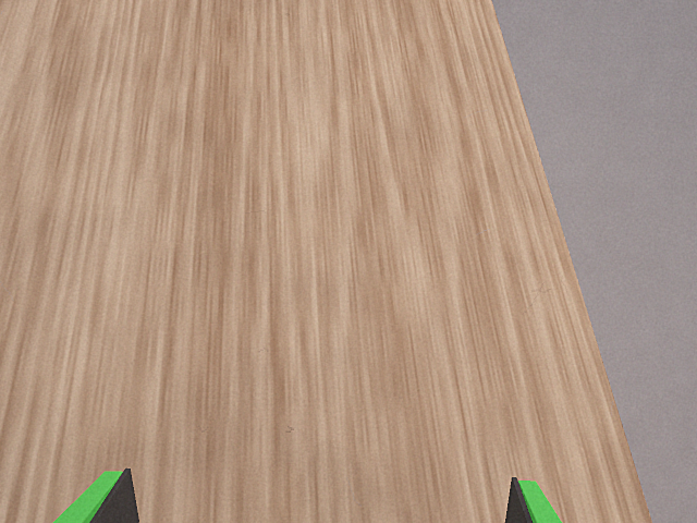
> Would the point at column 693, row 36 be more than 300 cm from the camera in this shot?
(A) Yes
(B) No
(B)
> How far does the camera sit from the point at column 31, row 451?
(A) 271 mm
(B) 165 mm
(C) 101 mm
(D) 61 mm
(B)
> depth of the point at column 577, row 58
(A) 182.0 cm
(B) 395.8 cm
(A)
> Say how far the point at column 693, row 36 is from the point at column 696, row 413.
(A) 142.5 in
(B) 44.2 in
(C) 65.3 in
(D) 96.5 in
(C)
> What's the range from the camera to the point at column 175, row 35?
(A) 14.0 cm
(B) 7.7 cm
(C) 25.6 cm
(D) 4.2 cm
(C)
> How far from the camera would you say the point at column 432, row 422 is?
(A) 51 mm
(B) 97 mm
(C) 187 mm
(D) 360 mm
(C)
